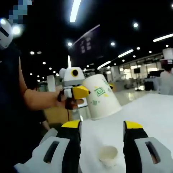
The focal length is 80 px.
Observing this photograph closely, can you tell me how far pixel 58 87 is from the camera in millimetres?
7045

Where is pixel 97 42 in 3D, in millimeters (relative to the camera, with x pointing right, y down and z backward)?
(79, -395, -603)

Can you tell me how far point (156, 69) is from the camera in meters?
3.409

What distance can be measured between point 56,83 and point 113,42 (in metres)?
6.066

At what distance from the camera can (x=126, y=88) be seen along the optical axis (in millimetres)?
4942

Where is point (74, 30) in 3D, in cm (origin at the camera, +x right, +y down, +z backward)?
(-51.8, -184.2, -204.4)

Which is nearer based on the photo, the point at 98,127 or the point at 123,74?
the point at 98,127

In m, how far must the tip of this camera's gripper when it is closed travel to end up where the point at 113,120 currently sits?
0.520

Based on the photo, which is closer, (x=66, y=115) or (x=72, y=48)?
(x=72, y=48)

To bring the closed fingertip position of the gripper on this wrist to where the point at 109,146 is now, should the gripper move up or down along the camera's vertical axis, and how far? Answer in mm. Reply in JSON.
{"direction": "down", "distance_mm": 162}

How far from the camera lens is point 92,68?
20.363 ft

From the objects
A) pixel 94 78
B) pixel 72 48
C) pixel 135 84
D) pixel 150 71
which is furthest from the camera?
pixel 135 84

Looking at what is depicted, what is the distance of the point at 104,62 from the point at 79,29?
385.4cm

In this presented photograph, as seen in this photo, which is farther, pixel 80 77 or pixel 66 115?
pixel 66 115

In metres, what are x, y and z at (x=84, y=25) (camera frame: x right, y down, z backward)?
(-0.188, -1.909, -1.824)

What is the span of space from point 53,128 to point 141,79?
18.600ft

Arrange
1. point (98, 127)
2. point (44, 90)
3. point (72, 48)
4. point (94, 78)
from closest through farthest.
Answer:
point (94, 78) < point (98, 127) < point (72, 48) < point (44, 90)

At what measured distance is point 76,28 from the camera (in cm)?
191.5

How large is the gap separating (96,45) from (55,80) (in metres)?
7.129

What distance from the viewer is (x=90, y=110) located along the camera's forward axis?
14.5 cm

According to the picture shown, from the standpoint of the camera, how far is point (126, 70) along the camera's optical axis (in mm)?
4840

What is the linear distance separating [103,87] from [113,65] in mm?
5677

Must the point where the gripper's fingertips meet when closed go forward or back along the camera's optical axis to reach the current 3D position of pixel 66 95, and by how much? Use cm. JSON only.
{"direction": "forward", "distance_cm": 7.6}

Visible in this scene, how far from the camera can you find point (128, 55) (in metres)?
4.636

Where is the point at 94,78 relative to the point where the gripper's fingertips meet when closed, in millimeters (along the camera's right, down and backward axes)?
(-21, -74, -27)

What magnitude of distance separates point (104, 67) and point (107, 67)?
27.9 cm

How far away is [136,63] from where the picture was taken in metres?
4.398
